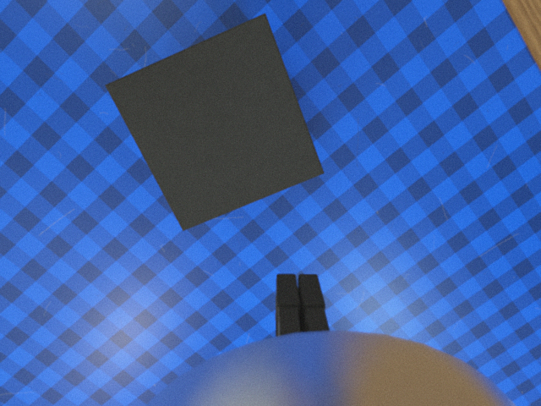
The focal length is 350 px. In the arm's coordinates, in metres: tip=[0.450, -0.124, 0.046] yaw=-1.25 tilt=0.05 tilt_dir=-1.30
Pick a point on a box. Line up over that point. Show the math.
Box: pixel (219, 123)
Going straight down, the gripper lands at: (272, 188)
Error right in the picture ≈ -0.030 m
Error up in the picture ≈ 0.050 m
Picture right, in the arm's axes = (cos(yaw), sin(yaw)) = (cos(-1.25), sin(-1.25)) = (0.315, -0.949)
Picture up, in the arm's axes = (-sin(yaw), cos(yaw)) = (0.949, 0.315)
Move = error right × picture right + error up × picture up = -0.030 × (0.315, -0.949) + 0.050 × (0.949, 0.315) = (0.038, 0.044) m
Target = tip + move = (0.450, -0.124) + (0.038, 0.044) = (0.488, -0.080) m
Length of the move = √(0.038² + 0.044²) = 0.058 m
Already lined up (within 0.02 m)? 0.058 ≥ 0.02, so no
